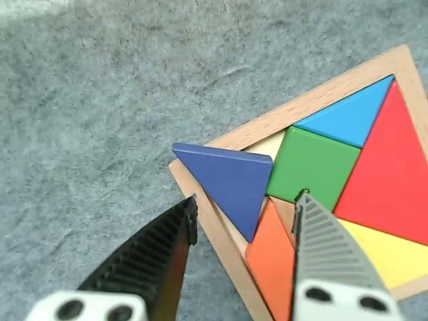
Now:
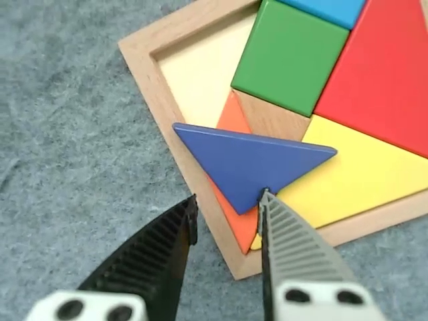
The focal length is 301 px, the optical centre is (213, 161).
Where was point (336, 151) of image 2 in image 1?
hidden
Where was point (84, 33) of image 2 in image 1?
[138, 135]
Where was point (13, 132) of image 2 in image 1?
[69, 207]
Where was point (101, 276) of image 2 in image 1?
on the gripper
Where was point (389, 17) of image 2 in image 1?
[392, 141]
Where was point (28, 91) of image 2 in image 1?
[86, 177]
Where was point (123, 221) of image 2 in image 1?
hidden
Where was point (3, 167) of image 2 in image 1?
[57, 234]
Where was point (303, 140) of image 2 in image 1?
hidden
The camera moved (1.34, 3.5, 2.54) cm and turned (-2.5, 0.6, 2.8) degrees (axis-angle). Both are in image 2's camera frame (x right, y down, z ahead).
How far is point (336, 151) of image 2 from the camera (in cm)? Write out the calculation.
In image 1: hidden, so can't triangulate
Depth by eye: about 12.2 cm
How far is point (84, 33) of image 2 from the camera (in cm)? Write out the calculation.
In image 1: (138, 135)
Lens distortion: small
With the camera's turn undone = (138, 135) rotated by (2.5, -0.6, -2.8) degrees = (133, 125)
Disparity in y = 125 - 33 = 92 px
Pixels from centre = 125 - 161 = -36 px
Depth = (focal length * move down - pixels from centre * move ahead) / disparity = (301 * 3.5 - (-36) * 2.54) / 92 = (1053.5 - (-91.44)) / 92 = 1144.94 / 92 = 12.4 cm
